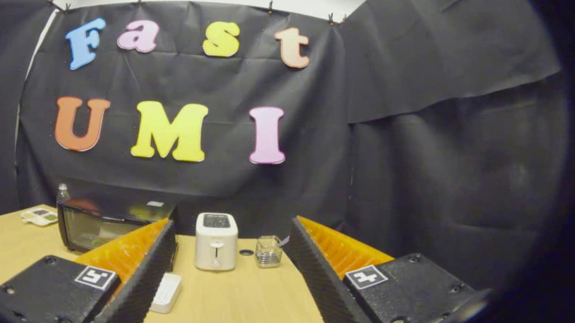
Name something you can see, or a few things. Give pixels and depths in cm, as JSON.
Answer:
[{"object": "small white block", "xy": [166, 292], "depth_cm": 42.0}]

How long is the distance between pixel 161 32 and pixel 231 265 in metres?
1.32

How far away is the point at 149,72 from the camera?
0.90 meters

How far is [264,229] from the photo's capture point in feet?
3.63

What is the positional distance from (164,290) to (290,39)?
1.42 meters

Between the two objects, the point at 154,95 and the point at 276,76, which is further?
the point at 276,76

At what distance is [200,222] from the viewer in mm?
685

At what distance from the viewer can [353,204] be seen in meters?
1.16

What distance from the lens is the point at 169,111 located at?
0.96m

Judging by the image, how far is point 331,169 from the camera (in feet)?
3.94

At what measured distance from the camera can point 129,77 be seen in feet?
2.81

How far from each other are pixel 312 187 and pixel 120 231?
906mm

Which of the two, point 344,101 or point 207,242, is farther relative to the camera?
point 344,101

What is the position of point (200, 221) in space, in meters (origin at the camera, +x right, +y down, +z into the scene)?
(-0.274, 0.236, 0.692)

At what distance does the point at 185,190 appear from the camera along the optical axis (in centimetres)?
98.2

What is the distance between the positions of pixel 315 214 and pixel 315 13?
56.56 inches

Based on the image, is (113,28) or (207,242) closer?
(207,242)

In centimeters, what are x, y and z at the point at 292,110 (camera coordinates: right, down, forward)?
(3.2, -29.1, 113.3)
